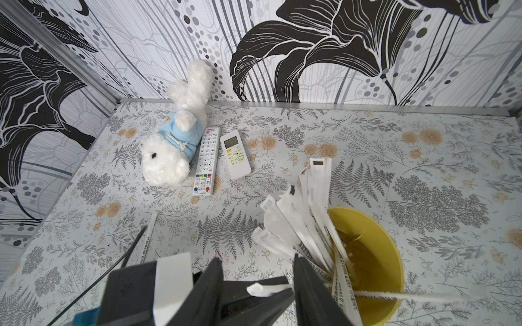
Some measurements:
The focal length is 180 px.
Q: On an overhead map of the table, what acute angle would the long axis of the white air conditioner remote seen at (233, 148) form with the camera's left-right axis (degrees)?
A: 71
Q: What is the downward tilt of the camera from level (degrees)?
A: 61
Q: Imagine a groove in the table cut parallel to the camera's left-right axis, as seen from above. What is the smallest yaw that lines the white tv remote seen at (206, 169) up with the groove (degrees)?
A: 88
